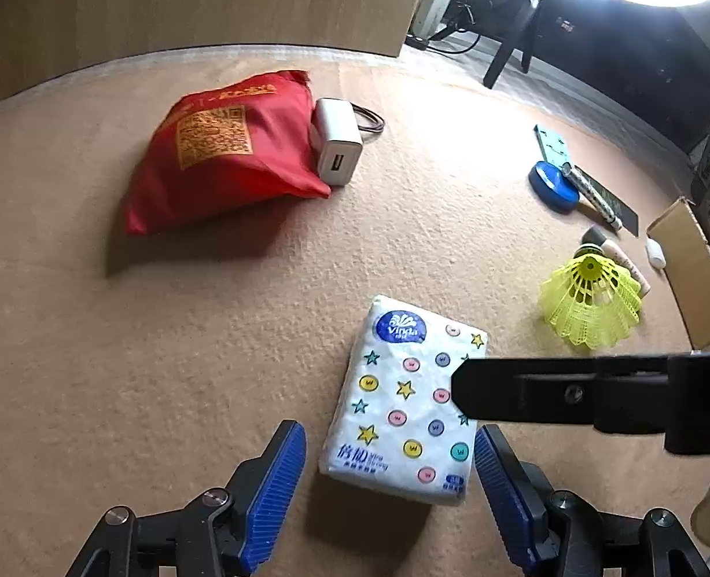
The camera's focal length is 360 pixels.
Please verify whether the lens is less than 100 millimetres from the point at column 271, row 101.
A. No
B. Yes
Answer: A. No
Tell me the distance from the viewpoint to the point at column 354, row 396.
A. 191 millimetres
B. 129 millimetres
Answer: B. 129 millimetres
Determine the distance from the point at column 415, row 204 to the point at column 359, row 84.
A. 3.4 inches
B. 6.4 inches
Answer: B. 6.4 inches
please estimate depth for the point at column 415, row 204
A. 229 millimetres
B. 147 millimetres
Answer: A. 229 millimetres
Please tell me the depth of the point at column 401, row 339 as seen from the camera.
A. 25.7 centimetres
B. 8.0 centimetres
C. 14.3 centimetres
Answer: C. 14.3 centimetres
